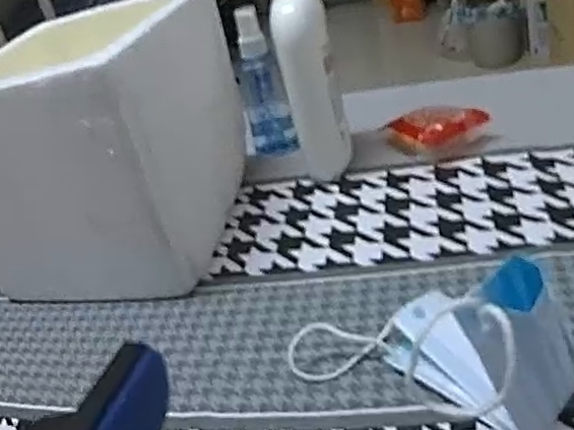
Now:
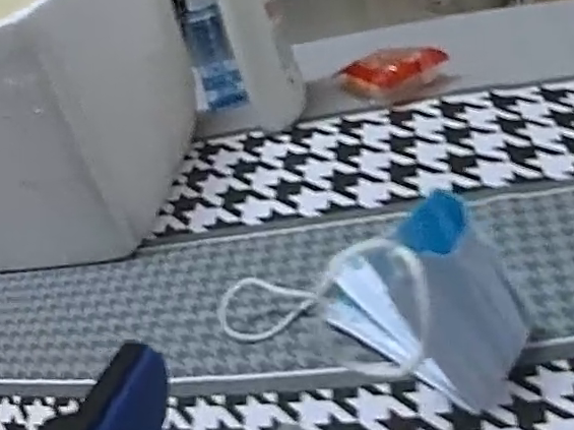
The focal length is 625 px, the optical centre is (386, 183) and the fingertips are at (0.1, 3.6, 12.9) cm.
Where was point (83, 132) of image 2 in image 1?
[154, 176]
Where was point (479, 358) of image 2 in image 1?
[538, 402]
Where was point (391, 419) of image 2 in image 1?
out of view
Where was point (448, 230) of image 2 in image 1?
[522, 290]
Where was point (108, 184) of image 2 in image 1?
[172, 227]
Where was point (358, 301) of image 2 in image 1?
[420, 347]
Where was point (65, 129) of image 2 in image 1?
[138, 173]
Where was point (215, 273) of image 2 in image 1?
[276, 316]
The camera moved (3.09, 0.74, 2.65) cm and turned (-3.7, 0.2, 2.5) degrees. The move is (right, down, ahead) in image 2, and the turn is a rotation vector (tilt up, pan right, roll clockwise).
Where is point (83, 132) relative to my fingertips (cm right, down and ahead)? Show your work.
In image 1: (154, 176)
Lens distortion: too large to triangulate
Depth ≈ 31.2 cm
Right of the camera ≈ -16.6 cm
Down from the camera ≈ -2.8 cm
Offset = (right, down, depth) - fingertips = (-16.6, -2.8, 31.2) - (0.1, 3.6, 12.9) = (-16.7, -6.4, 18.3) cm
Between the fingers? no
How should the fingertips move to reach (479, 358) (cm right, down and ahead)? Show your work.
In image 1: (538, 402)
Lens distortion: too large to triangulate
Depth ≈ 21.6 cm
Right of the camera ≈ 3.3 cm
Down from the camera ≈ 6.3 cm
Offset = (right, down, depth) - fingertips = (3.3, 6.3, 21.6) - (0.1, 3.6, 12.9) = (3.2, 2.7, 8.7) cm
Between the fingers? no
